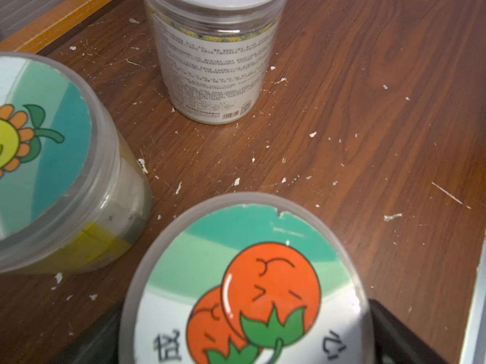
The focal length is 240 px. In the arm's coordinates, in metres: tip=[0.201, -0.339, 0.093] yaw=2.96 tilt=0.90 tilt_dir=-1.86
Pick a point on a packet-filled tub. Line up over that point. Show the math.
Packet-filled tub: at (22, 187)
Where the gripper would land: (244, 302)
Gap right in the picture ≈ -0.082 m
Gap up in the picture ≈ 0.035 m
Picture right, in the arm's axes = (cos(yaw), sin(yaw)) = (cos(2.96), sin(2.96)) = (-0.984, 0.181)
Picture up, in the arm's axes = (-sin(yaw), cos(yaw)) = (-0.181, -0.984)
Move = gap right * picture right + gap up * picture up = -0.082 * (-0.984, 0.181) + 0.035 * (-0.181, -0.984) = (0.074, -0.049) m
New position = tip + move = (0.201, -0.339) + (0.074, -0.049) = (0.275, -0.388) m
Length of the move = sqrt(0.074^2 + (-0.049)^2) = 0.089 m
Lined up to begin with (within 0.02 m)? 0.089 >= 0.02, so no
